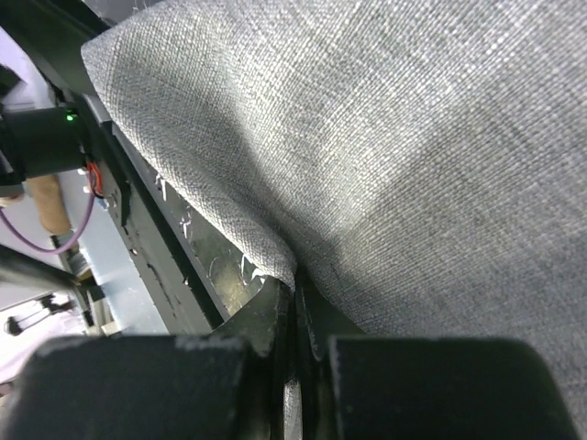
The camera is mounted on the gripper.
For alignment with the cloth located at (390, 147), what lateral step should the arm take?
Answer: That's 2.6 cm to the right.
